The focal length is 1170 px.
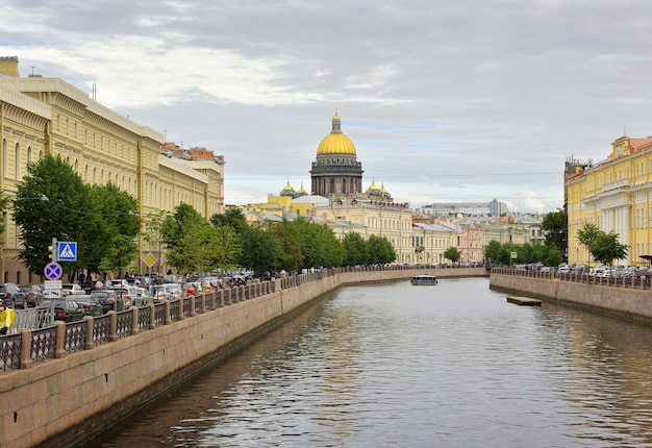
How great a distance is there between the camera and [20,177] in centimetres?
6022

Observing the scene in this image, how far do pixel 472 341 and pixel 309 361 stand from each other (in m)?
9.99

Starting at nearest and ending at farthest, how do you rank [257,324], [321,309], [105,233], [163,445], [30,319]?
1. [163,445]
2. [30,319]
3. [257,324]
4. [105,233]
5. [321,309]

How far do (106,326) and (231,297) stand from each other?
17.9 meters

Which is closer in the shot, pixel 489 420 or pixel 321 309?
pixel 489 420

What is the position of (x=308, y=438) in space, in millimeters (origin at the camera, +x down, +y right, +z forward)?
(4268, -343, 23406)

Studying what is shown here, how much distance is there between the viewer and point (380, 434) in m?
23.9

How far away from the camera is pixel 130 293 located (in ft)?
152

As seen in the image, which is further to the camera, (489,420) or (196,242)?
(196,242)

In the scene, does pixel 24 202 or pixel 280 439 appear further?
pixel 24 202

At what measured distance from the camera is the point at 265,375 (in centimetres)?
3334

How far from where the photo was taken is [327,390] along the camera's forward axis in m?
30.3

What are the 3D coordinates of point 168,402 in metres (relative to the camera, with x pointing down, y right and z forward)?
(4.14, -3.65, 27.19)

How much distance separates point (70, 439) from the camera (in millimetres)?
20578

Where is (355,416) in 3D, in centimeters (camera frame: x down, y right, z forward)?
(427, 66, 2611)

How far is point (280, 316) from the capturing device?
56094 mm

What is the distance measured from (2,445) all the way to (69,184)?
126 feet

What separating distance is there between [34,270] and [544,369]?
27521mm

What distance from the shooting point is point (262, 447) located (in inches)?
881

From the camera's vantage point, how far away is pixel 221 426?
24.5 metres

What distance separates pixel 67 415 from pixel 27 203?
3470 cm

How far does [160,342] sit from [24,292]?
2080 centimetres

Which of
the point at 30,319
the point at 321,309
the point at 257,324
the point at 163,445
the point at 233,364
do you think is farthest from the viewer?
the point at 321,309
